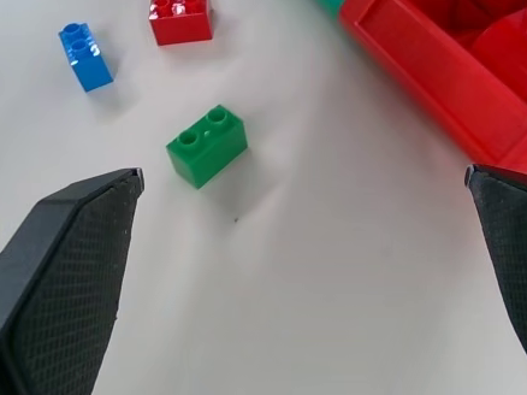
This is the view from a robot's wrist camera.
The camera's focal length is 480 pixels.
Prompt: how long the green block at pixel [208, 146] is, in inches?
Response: 1.4 inches

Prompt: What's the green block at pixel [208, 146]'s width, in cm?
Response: 2.4 centimetres

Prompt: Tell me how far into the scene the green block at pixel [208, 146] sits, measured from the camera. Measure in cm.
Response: 20.5 centimetres

